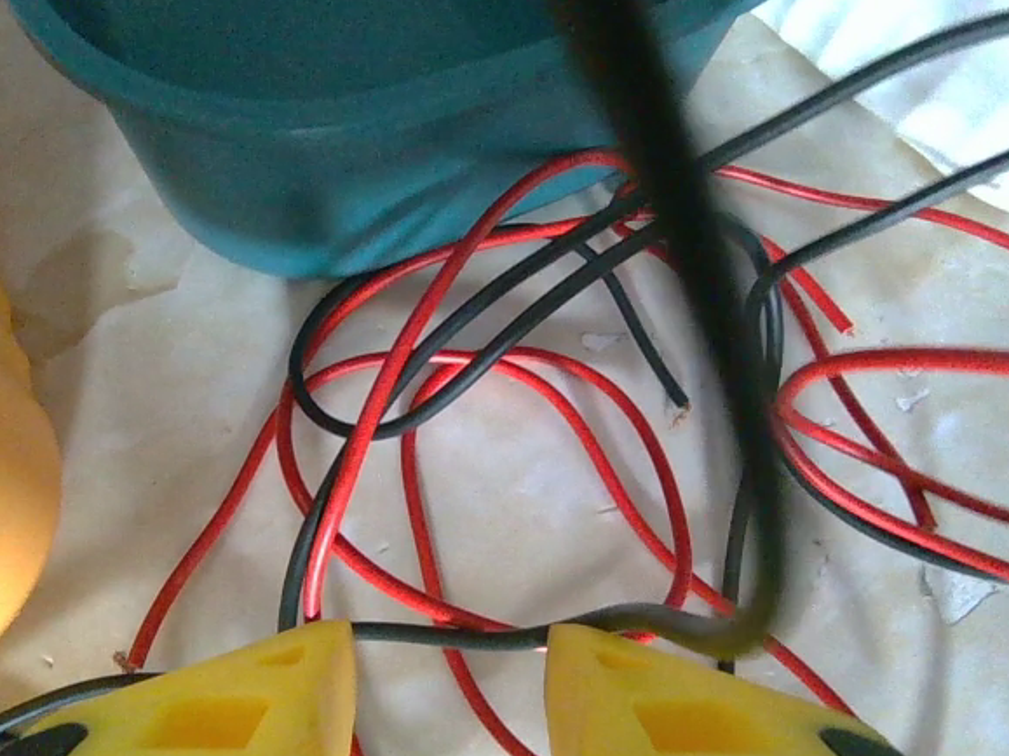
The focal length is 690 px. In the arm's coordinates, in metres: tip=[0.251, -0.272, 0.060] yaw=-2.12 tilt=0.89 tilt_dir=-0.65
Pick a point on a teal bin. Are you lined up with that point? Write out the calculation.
Teal bin: pixel (326, 131)
Spot straight below the gripper: (422, 678)
Gap right in the picture: about -0.022 m
Gap up in the picture: about 0.074 m
Picture right, in the arm's axes = (cos(yaw), sin(yaw)) = (cos(-2.12), sin(-2.12)) = (-0.522, -0.853)
Picture up, in the arm's axes = (-sin(yaw), cos(yaw)) = (0.853, -0.522)
Move = gap right * picture right + gap up * picture up = -0.022 * (-0.522, -0.853) + 0.074 * (0.853, -0.522) = (0.075, -0.020) m
New position = tip + move = (0.251, -0.272) + (0.075, -0.020) = (0.326, -0.292) m
Distance to move = sqrt(0.075^2 + (-0.020)^2) = 0.078 m
Lined up (within 0.02 m)? 0.078 >= 0.02, so no
